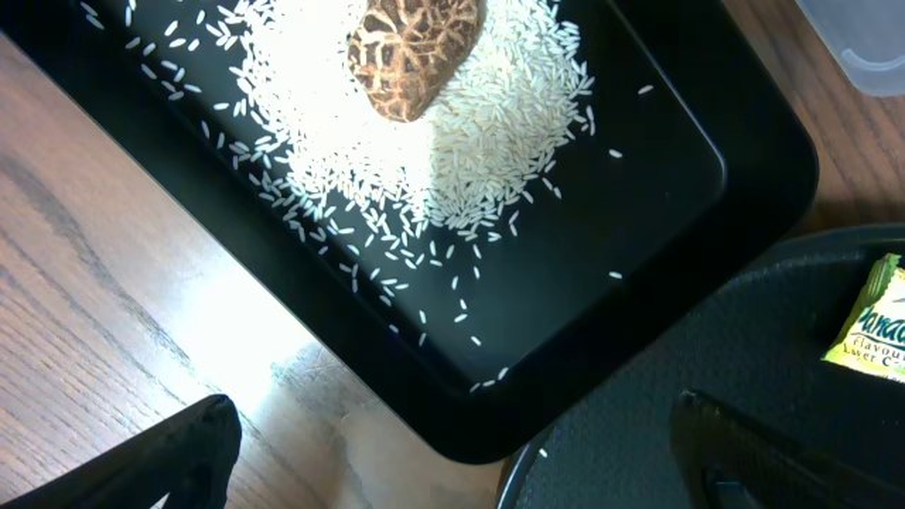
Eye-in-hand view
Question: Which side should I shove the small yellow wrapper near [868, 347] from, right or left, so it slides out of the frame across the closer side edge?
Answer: left

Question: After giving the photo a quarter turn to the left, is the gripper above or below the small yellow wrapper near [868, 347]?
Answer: below

